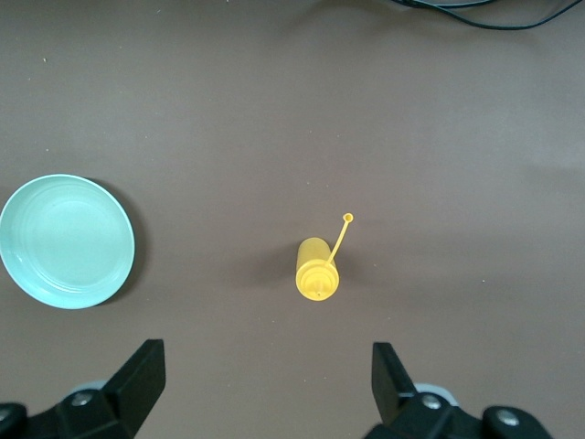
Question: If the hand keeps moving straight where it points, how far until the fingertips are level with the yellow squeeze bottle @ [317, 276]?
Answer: 8.4 in ahead.

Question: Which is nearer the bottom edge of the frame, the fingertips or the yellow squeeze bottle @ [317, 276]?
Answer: The fingertips are closer to the bottom edge than the yellow squeeze bottle @ [317, 276].

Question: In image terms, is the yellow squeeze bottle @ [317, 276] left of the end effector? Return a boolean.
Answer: false

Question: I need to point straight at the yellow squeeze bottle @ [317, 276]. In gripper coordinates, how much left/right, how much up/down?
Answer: Move 1.5 in right and 1.0 in down.

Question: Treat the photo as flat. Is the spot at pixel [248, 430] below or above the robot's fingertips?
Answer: In the photo, the spot at pixel [248, 430] is below the robot's fingertips.

